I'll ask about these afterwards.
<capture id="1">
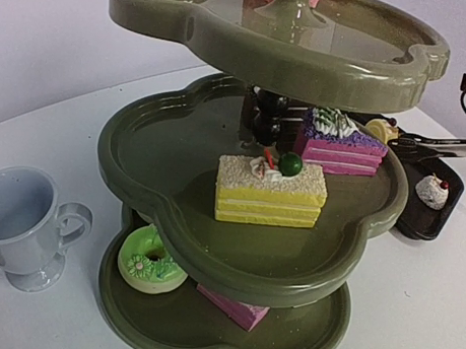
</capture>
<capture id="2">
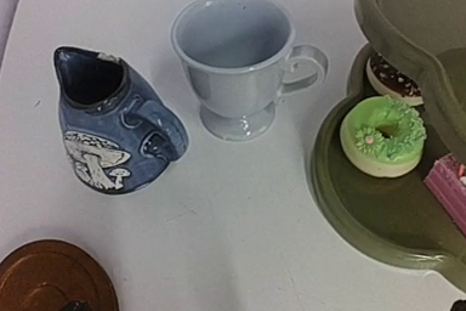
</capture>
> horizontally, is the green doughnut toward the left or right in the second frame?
Right.
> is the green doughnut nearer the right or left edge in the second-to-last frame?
Left.
